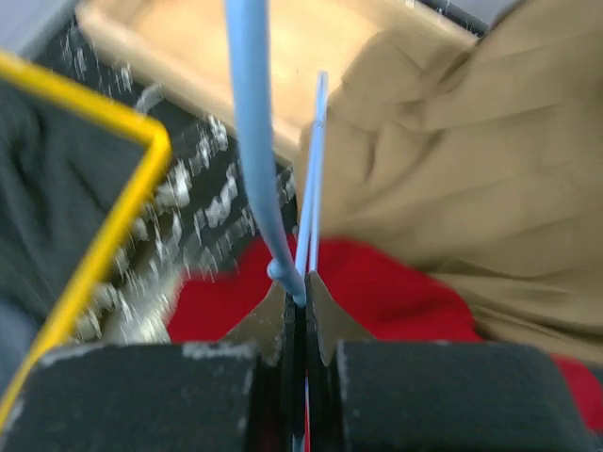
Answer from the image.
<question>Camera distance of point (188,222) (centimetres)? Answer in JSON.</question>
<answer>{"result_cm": 40.7}</answer>
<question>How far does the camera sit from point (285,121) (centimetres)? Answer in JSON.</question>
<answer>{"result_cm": 43.7}</answer>
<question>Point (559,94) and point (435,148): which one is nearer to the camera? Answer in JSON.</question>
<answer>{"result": "point (559,94)"}</answer>
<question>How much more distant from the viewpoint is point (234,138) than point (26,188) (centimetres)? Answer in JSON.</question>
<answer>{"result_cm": 9.2}</answer>
